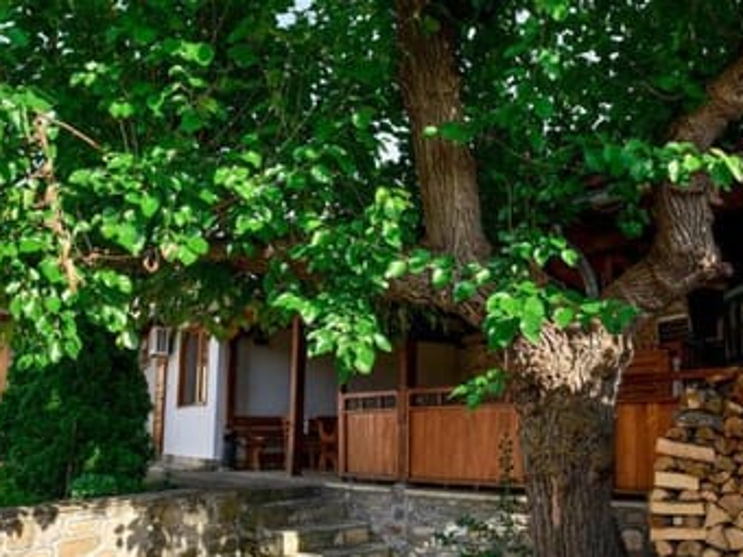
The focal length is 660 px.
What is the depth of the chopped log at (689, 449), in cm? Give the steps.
Edge pixels: (655, 444), (715, 456)
True span ≈ 32.6 cm
Apparent span = sqrt((715 - 655)^2 + (456 - 444)^2) = 61 px
Depth = focal length * true span / apparent span = 660 * 32.6 / 61 = 352.7 cm
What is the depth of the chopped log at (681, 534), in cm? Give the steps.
Edge pixels: (650, 534), (706, 534)
True span ≈ 29.4 cm
Apparent span = 706 - 650 = 56 px
Depth = focal length * true span / apparent span = 660 * 29.4 / 56 = 346.5 cm
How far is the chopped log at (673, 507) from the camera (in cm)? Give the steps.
Edge pixels: (649, 507), (704, 509)
True span ≈ 29.1 cm
Apparent span = sqrt((704 - 649)^2 + (509 - 507)^2) = 55 px
Depth = focal length * true span / apparent span = 660 * 29.1 / 55 = 349.2 cm
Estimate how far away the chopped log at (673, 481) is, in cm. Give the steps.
Edge pixels: (654, 478), (699, 482)
True span ≈ 24.1 cm
Apparent span = sqrt((699 - 654)^2 + (482 - 478)^2) = 45 px
Depth = focal length * true span / apparent span = 660 * 24.1 / 45 = 353.5 cm
